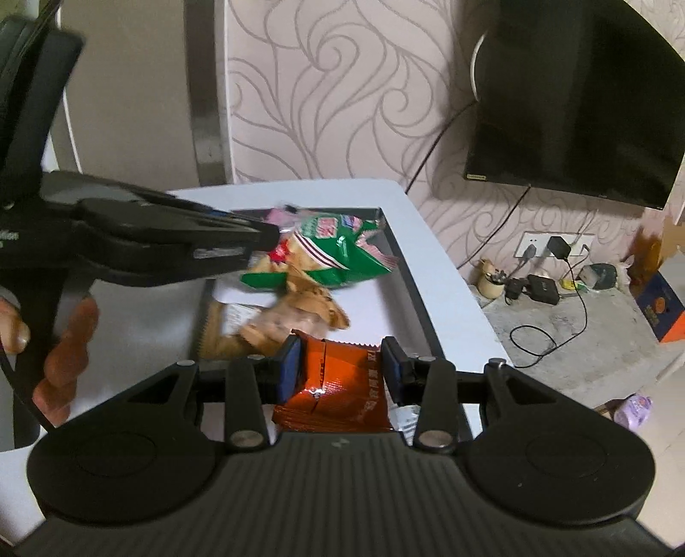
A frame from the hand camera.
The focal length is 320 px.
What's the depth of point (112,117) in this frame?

That's 42.1 cm.

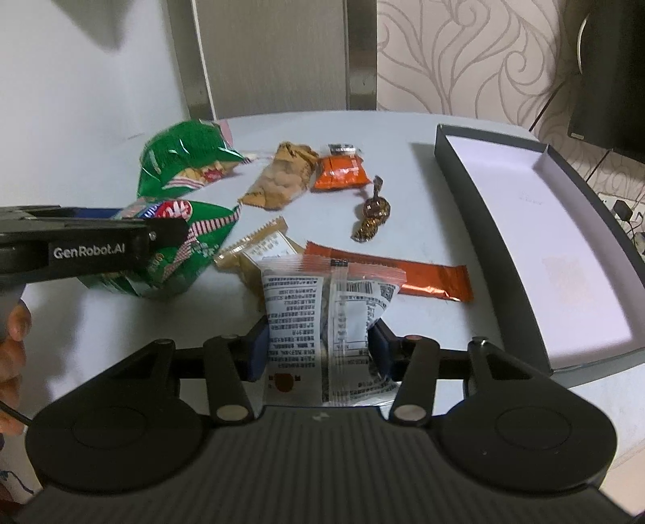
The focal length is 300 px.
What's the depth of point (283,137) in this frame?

That's 39.1 cm.

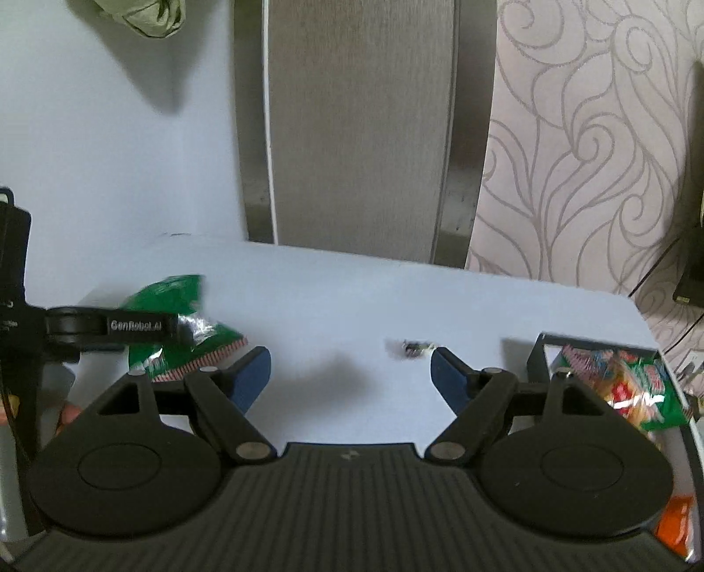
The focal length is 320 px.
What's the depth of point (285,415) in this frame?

That's 24.5 cm.

